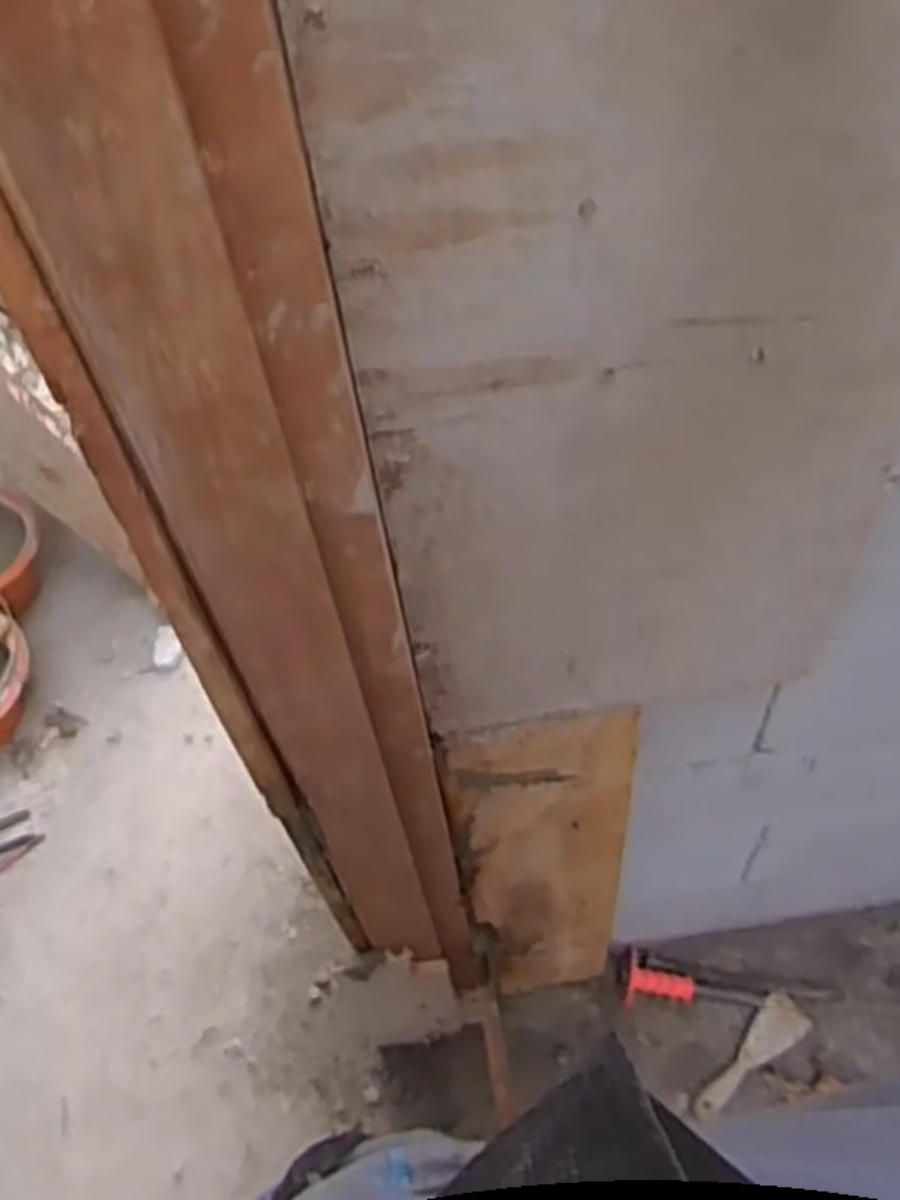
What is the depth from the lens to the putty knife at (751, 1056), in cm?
150.9
